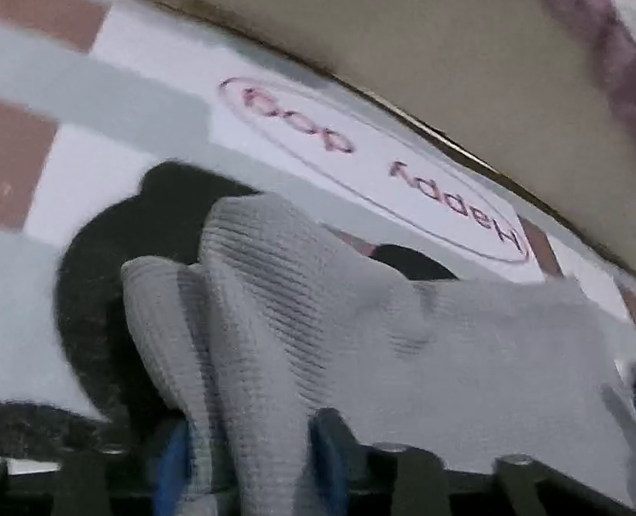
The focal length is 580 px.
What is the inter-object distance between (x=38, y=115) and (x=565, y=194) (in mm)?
497

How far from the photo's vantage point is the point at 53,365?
15.6cm

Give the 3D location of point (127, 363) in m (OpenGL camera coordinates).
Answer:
(-0.058, -0.032, -0.170)

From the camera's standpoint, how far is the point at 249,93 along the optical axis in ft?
1.09

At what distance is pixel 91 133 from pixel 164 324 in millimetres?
117

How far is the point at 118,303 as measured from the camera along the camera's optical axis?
0.18 m

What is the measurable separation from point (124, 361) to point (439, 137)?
0.37m

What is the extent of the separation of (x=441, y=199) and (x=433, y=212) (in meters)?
0.03

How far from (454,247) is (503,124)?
0.608ft

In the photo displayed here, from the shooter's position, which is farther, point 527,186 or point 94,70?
point 527,186

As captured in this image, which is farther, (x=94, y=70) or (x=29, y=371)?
(x=94, y=70)

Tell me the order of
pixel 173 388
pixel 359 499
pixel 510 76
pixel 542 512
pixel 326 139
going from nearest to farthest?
1. pixel 542 512
2. pixel 359 499
3. pixel 173 388
4. pixel 326 139
5. pixel 510 76

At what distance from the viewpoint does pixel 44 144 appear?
0.21 meters

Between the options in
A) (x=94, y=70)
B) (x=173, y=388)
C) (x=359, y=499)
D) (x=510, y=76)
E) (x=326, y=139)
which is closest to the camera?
(x=359, y=499)

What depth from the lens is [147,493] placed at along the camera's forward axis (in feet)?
0.29

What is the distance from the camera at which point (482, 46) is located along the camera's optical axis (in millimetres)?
435

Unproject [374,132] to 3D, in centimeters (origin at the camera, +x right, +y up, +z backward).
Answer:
(4.1, 8.9, -40.5)

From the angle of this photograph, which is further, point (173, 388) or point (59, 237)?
point (59, 237)

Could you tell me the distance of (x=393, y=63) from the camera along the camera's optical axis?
0.44m

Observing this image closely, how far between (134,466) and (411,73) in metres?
0.42

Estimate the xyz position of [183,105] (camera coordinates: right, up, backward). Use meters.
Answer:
(-0.067, 0.079, -0.286)

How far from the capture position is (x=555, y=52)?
438 mm

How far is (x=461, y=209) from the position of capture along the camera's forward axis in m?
0.41
